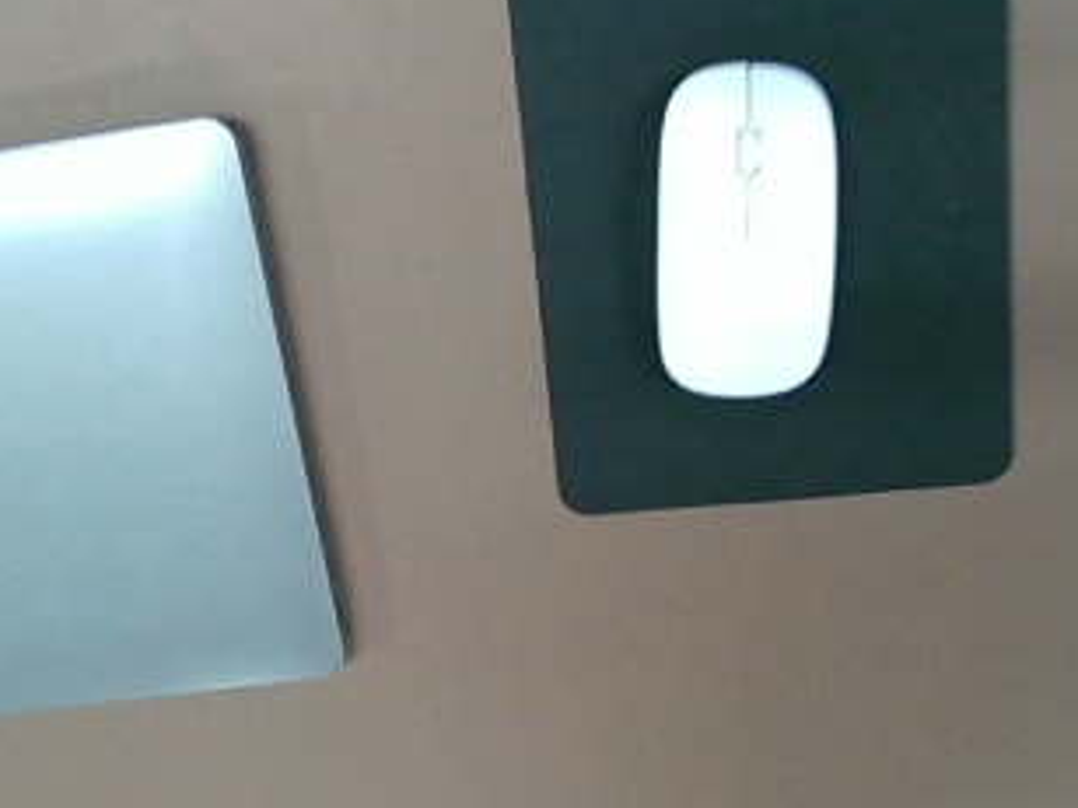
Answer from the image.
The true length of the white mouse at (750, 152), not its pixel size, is 4 inches.
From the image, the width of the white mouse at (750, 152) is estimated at 2 inches.
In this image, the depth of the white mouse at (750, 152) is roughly 17 inches.
